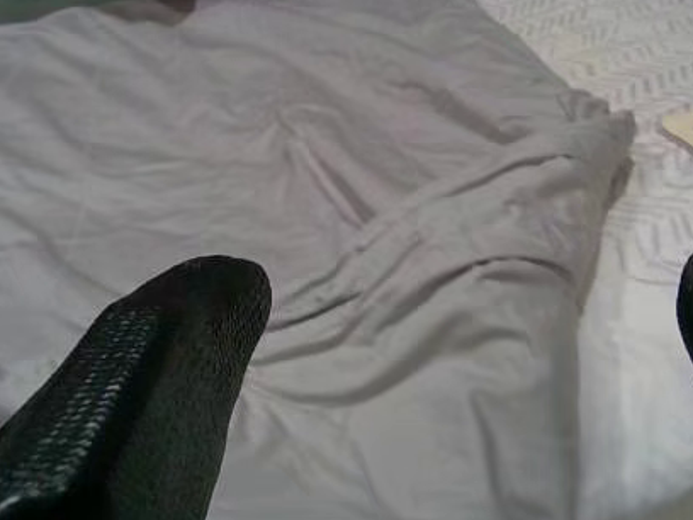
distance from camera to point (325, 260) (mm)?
506 millimeters.
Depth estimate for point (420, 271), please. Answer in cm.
40.9 centimeters.
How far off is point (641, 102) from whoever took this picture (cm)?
65.6 centimeters.
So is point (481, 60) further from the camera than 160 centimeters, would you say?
Nope.
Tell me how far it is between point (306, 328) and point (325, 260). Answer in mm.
86 millimeters.
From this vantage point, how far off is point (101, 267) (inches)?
22.3 inches.
